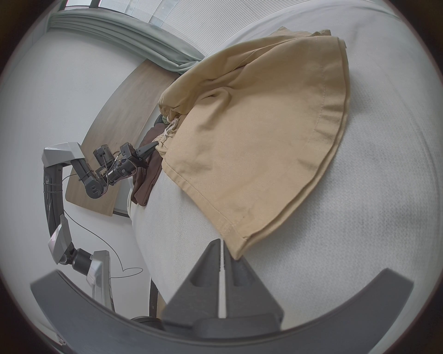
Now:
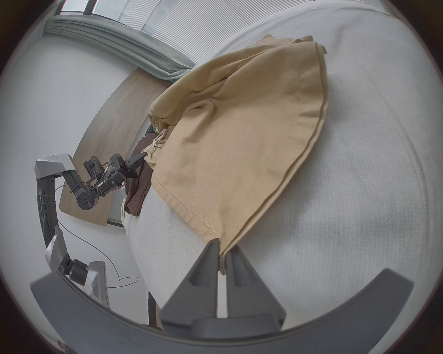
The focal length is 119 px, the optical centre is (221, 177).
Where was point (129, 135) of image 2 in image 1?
[137, 126]
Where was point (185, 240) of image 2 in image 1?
[196, 230]
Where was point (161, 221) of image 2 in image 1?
[170, 211]
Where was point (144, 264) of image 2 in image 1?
[149, 254]
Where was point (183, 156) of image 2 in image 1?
[197, 143]
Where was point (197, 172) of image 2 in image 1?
[211, 159]
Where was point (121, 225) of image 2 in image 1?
[127, 215]
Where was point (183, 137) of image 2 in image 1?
[197, 124]
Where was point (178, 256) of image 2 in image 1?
[188, 247]
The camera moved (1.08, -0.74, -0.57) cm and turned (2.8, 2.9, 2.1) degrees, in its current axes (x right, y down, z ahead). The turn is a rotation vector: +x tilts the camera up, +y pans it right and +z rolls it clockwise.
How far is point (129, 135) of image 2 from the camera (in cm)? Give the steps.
In image 1: (137, 126)
Lens distortion: too large to triangulate
Depth by eye ≈ 77.6 cm
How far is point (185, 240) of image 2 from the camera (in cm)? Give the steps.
In image 1: (196, 230)
Lens distortion: too large to triangulate
Depth by eye ≈ 13.6 cm
